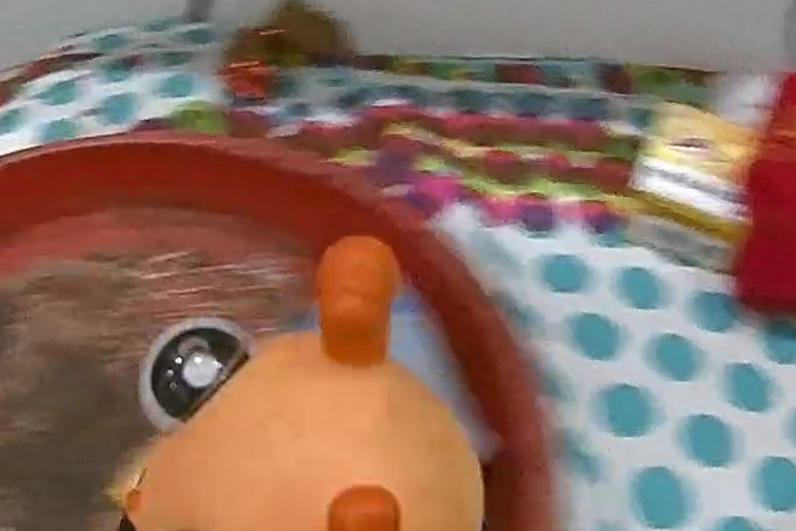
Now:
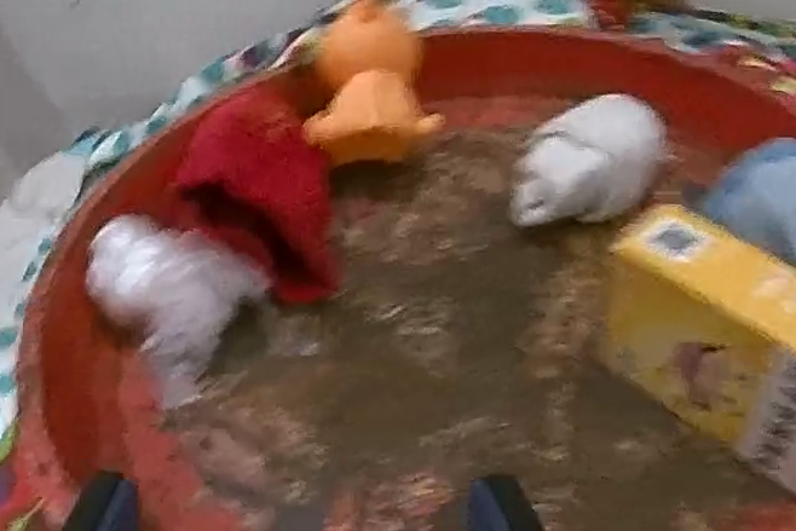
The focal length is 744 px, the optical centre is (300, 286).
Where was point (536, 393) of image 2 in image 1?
out of view
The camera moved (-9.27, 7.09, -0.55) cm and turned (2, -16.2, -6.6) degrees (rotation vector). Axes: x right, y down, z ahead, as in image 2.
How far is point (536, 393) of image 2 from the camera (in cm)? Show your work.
In image 1: out of view, so can't triangulate
Depth by eye ~ 23.3 cm
